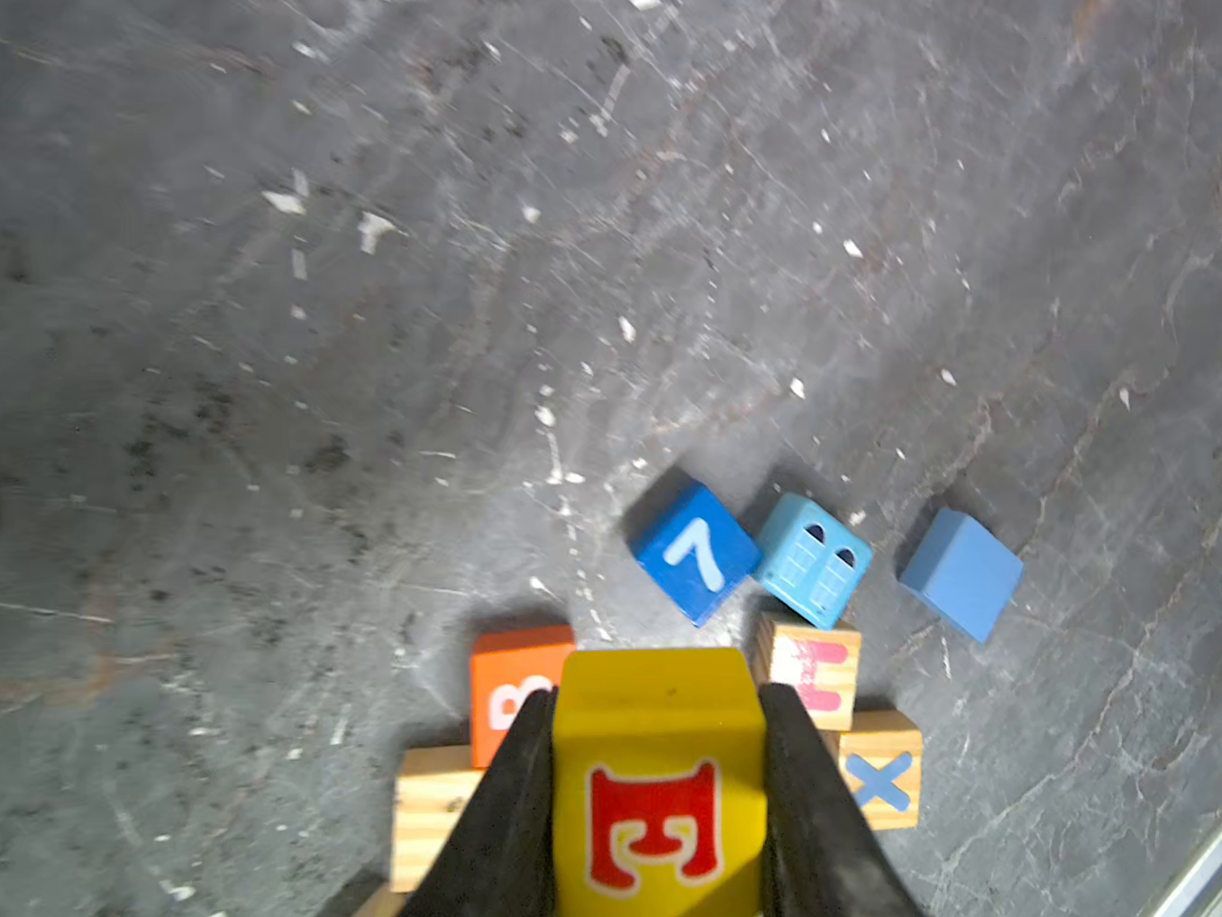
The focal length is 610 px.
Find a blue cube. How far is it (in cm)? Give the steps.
Pixel: (817, 560)
Edges: (782, 601), (835, 520)
Size in the image = √((835 − 782)² + (601 − 520)²) = 97 px
Actual size ≈ 2.8 cm
Distance from the camera = focal length × actual size ÷ size in the image = 610 × 2.8 ÷ 97 = 17.6 cm
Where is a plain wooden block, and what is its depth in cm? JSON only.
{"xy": [439, 778], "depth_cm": 16.5}
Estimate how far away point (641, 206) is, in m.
0.194
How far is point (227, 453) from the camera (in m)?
0.167
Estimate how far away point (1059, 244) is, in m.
0.228
